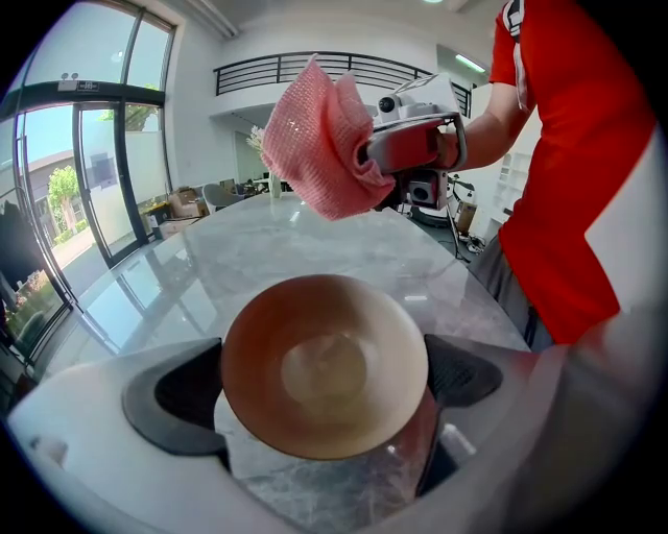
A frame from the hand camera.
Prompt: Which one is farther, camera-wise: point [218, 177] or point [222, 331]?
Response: Point [218, 177]

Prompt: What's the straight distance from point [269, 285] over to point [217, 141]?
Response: About 16.7 ft

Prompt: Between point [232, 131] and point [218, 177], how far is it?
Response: About 5.1 ft

